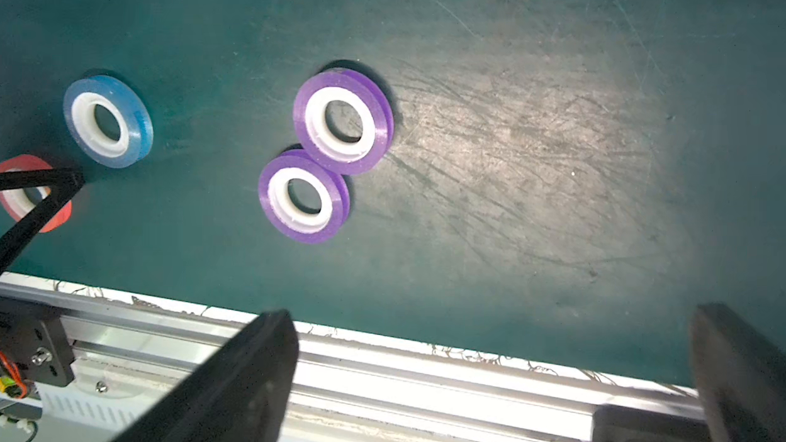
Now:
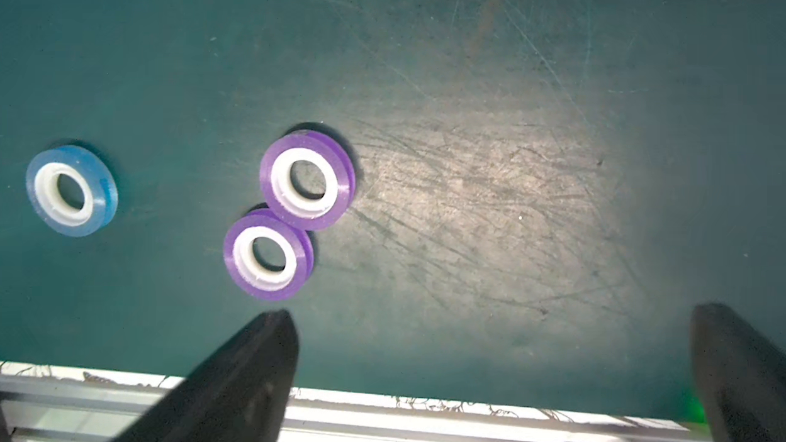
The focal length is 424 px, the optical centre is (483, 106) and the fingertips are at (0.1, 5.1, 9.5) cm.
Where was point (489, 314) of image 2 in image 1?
[533, 272]
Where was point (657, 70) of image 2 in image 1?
[748, 13]
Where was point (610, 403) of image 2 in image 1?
[657, 370]
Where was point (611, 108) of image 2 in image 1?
[688, 55]
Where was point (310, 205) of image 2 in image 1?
[346, 148]
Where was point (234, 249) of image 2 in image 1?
[269, 189]
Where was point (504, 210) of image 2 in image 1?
[555, 165]
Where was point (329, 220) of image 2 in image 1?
[366, 165]
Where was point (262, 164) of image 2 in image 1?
[296, 103]
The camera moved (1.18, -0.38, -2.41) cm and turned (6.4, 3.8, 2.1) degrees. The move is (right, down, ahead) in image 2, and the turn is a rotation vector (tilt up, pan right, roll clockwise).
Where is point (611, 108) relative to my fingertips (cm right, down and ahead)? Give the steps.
Same point in image 1: (688, 55)
Lens distortion: small
With the camera's turn undone = (688, 55) rotated by (-6.4, -3.8, -2.1) degrees = (652, 97)
Shift in x = 652 - 611 = 41 px
Pixels from centre = 652 - 483 = 169 px
Depth = (focal length × move right - pixels from centre × move ahead) / shift = (424 × 1.18 - 169 × (-2.41)) / 41 = (500.32 - (-407.29)) / 41 = 907.61 / 41 = 22.1 cm
Right of the camera = (x - centre x) × depth / focal length = (611 - 483) × 22.1 / 424 = 6.7 cm
Down from the camera = (y - centre y) × depth / focal length = (108 - 106) × 22.1 / 424 = 0.1 cm
From the fingertips = (right, down, depth) - fingertips = (6.7, 0.1, 22.1) - (0.1, 5.1, 9.5) = (6.6, -5.0, 12.6) cm
Between the fingers? no
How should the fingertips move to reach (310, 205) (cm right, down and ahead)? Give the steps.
Same point in image 1: (346, 148)
Lens distortion: small
With the camera's turn undone = (346, 148) rotated by (-6.4, -3.8, -2.1) degrees = (314, 204)
Shift in x = 314 - 310 = 4 px, too small to triangulate
Depth by eye ≈ 24.5 cm
Right of the camera ≈ -10.0 cm
Down from the camera ≈ 5.3 cm
From the fingertips = (right, down, depth) - fingertips = (-10.0, 5.3, 24.5) - (0.1, 5.1, 9.5) = (-10.1, 0.2, 15.0) cm
Between the fingers? no
